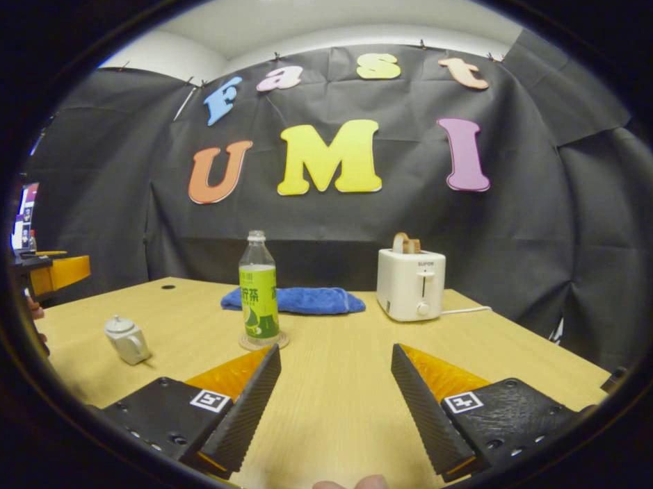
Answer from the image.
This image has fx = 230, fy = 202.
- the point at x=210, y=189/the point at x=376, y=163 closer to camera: The point at x=376, y=163
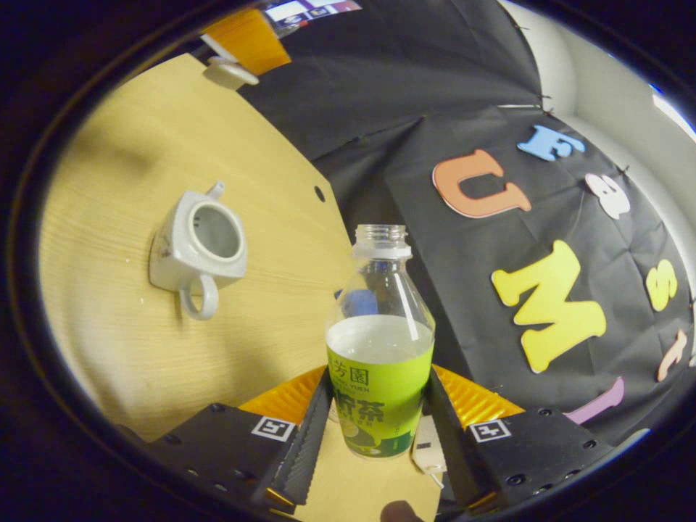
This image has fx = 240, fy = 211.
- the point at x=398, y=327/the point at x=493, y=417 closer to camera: The point at x=493, y=417
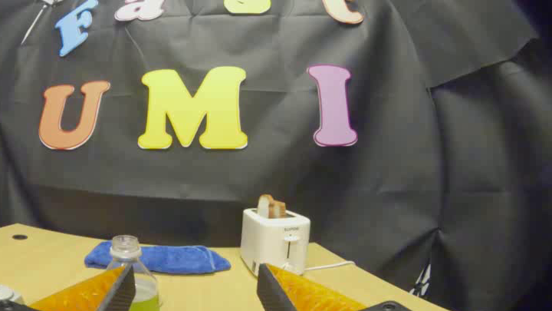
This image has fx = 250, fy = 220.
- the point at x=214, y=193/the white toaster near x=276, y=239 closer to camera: The white toaster near x=276, y=239
